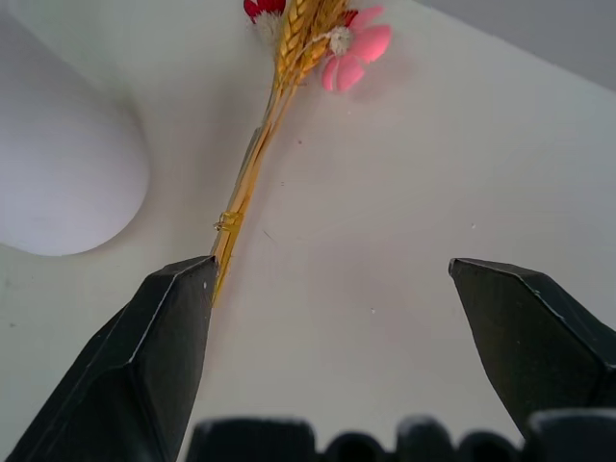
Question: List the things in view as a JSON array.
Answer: ["dried flower and wheat bunch", "rounded white object", "black gripper fingers", "white surface"]

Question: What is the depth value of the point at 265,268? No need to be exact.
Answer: About 20 centimetres.

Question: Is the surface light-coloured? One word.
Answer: Yes

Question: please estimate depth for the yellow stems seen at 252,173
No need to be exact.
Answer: About 20 centimetres.

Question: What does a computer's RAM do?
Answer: It temporarily holds the data and programs the computer is currently using.

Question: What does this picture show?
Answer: A small bunch of dried flowers and wheat lies on a white surface beside a rounded white object, with dark gripper fingers at the bottom edge.

